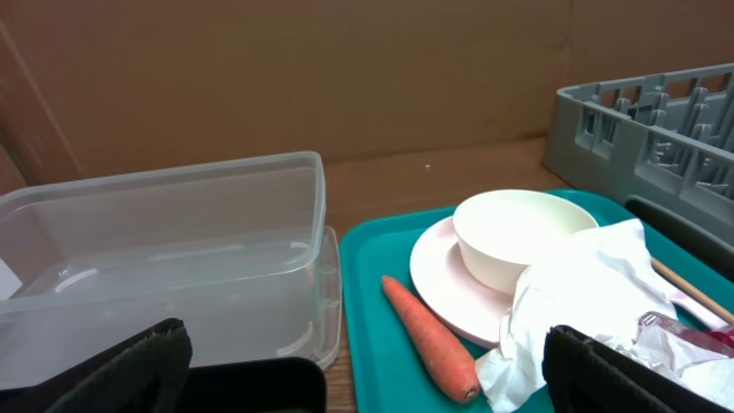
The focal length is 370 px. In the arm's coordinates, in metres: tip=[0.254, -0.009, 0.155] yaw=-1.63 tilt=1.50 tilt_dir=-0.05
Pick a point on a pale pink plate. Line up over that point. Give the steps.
Pale pink plate: pixel (467, 304)
Going straight down, the gripper lands: below the image
Offset right in the image ≈ 0.070 m
Offset up in the image ≈ 0.160 m
Image right, in the arm's axes = (cos(yaw), sin(yaw)) = (cos(-1.63), sin(-1.63)) = (-0.059, -0.998)
Image up, in the arm's axes = (-sin(yaw), cos(yaw)) = (0.998, -0.059)
Move = offset right * image right + offset up * image up = 0.070 * (-0.059, -0.998) + 0.160 * (0.998, -0.059) = (0.156, -0.079) m
Goal = tip + move = (0.254, -0.009) + (0.156, -0.079) = (0.410, -0.088) m
Distance to move = sqrt(0.156^2 + (-0.079)^2) = 0.175 m
Lined up already (within 0.02 m)? 0.175 >= 0.02, so no
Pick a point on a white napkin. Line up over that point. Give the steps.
White napkin: pixel (587, 290)
Going straight down, the gripper lands: below the image
Offset right in the image ≈ 0.137 m
Offset up in the image ≈ 0.119 m
Image right, in the arm's axes = (cos(yaw), sin(yaw)) = (cos(-1.63), sin(-1.63)) = (-0.059, -0.998)
Image up, in the arm's axes = (-sin(yaw), cos(yaw)) = (0.998, -0.059)
Move = offset right * image right + offset up * image up = 0.137 * (-0.059, -0.998) + 0.119 * (0.998, -0.059) = (0.111, -0.144) m
Goal = tip + move = (0.254, -0.009) + (0.111, -0.144) = (0.365, -0.153) m
Distance to move = sqrt(0.111^2 + (-0.144)^2) = 0.182 m
Lined up already (within 0.02 m)? 0.182 >= 0.02, so no
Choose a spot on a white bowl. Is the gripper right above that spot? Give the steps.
White bowl: pixel (510, 221)
Going straight down, the gripper lands: below the image
Offset right in the image ≈ 0.118 m
Offset up in the image ≈ 0.216 m
Image right, in the arm's axes = (cos(yaw), sin(yaw)) = (cos(-1.63), sin(-1.63)) = (-0.059, -0.998)
Image up, in the arm's axes = (-sin(yaw), cos(yaw)) = (0.998, -0.059)
Move = offset right * image right + offset up * image up = 0.118 * (-0.059, -0.998) + 0.216 * (0.998, -0.059) = (0.209, -0.131) m
Goal = tip + move = (0.254, -0.009) + (0.209, -0.131) = (0.463, -0.140) m
Distance to move = sqrt(0.209^2 + (-0.131)^2) = 0.247 m
Lined up (within 0.02 m)? 0.247 >= 0.02, so no
